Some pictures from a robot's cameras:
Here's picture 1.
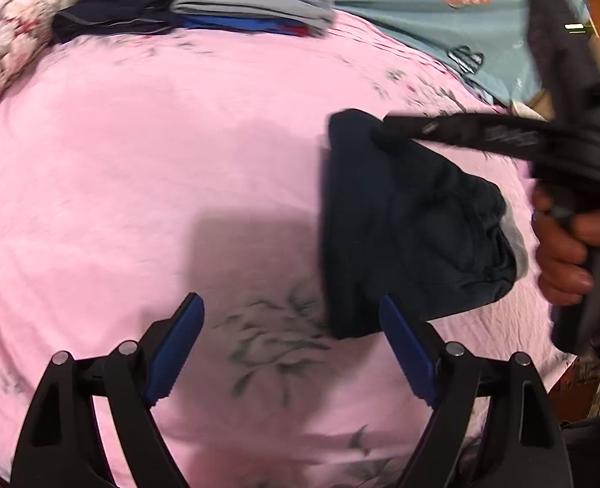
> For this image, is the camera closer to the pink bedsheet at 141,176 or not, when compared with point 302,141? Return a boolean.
true
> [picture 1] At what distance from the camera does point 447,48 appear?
~0.470 m
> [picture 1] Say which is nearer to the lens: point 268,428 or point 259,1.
point 268,428
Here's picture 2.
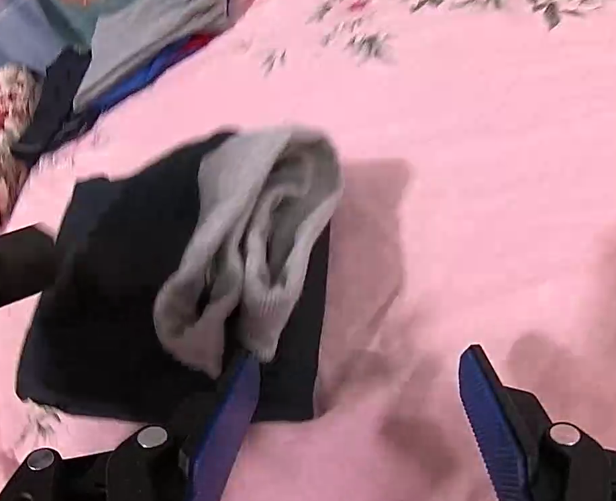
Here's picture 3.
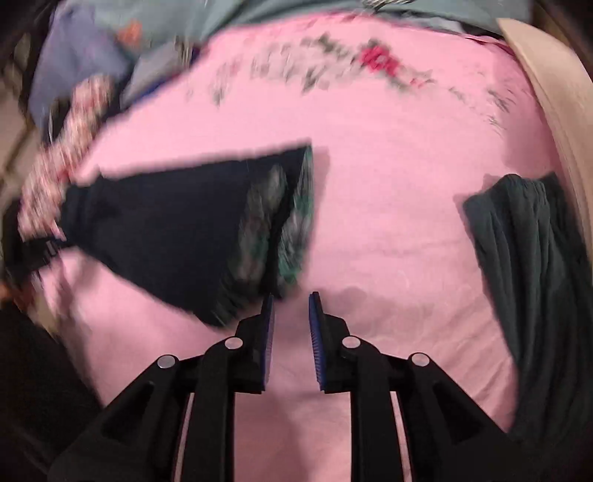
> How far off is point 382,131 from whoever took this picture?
~0.190 m
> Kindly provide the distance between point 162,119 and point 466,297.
~0.516 m
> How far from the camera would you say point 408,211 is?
~0.159 m
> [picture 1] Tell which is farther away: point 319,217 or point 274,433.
point 319,217
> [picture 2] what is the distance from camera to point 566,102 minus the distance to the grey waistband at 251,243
~0.050 m
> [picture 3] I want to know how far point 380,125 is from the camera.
~0.192 m
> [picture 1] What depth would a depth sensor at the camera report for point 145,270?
~0.158 m
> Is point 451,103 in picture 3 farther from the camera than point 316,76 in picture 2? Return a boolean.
false
